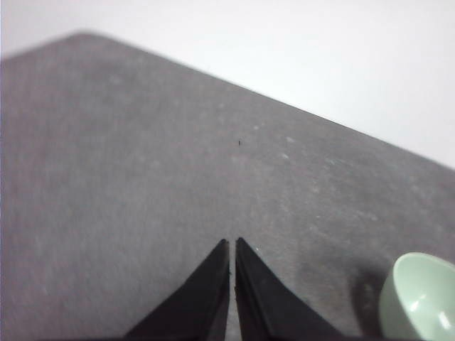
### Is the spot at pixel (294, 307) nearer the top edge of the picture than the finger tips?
no

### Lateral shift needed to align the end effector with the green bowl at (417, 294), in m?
right 0.176 m

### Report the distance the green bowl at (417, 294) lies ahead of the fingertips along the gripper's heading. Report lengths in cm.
14.5 cm

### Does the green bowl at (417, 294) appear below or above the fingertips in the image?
below

